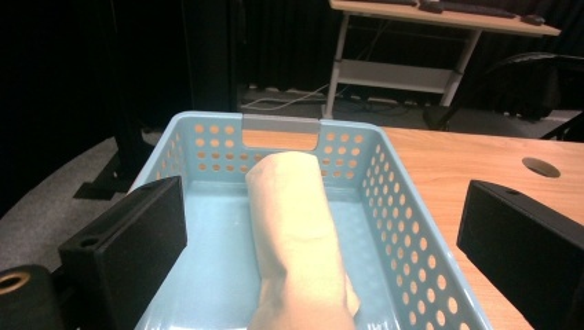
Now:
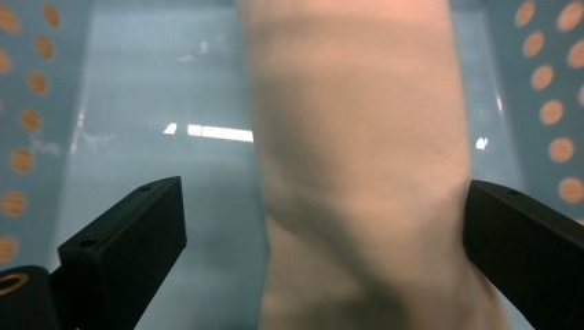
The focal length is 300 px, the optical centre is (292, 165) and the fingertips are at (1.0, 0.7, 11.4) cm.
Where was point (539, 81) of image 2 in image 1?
[387, 251]
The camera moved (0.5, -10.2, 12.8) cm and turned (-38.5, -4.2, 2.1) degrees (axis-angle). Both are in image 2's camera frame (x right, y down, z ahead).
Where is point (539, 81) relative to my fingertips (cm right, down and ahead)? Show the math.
In image 1: (387, 251)
Lens distortion: small
With the camera's turn undone = (387, 251) rotated by (38.5, 4.2, -2.1) degrees = (417, 36)
Shift in x = 417 − 539 = -122 px
Pixels from centre = 417 − 292 = 125 px
Depth = (focal length × move right − pixels from centre × move ahead) / shift = (300 × 0.5 − 125 × 12.8) / (-122) = (150 − 1600) / (-122) = -1450 / (-122) = 11.9 cm
Right of the camera = (x − centre x) × depth / focal length = (539 − 292) × 11.9 / 300 = 9.8 cm
Down from the camera = (y − centre y) × depth / focal length = (81 − 165) × 11.9 / 300 = -3.3 cm
Offset = (right, down, depth) − fingertips = (9.8, -3.3, 11.9) − (1.0, 0.7, 11.4) = (8.8, -4.0, 0.5) cm
Would the fingertips close on that exact spot? no
